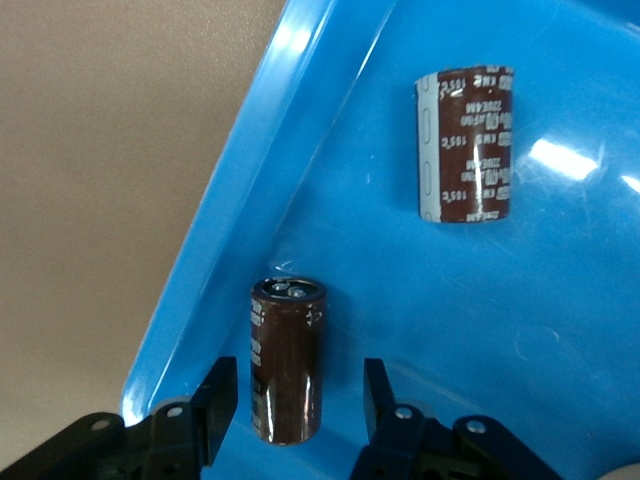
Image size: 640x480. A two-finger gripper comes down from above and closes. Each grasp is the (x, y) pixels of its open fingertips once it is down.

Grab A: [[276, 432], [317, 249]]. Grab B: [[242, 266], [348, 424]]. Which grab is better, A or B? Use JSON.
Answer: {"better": "A", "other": "blocked"}

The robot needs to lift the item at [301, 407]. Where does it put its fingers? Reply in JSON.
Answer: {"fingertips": [[242, 341], [355, 356]]}

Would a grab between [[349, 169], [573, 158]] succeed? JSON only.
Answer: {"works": true}

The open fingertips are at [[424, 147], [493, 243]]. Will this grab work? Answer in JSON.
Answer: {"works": false, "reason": "finger_hits_object"}

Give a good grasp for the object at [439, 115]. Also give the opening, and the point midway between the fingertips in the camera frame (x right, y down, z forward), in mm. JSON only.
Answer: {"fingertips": [[382, 152], [534, 141]], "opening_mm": 51, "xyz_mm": [46, -34, 135]}

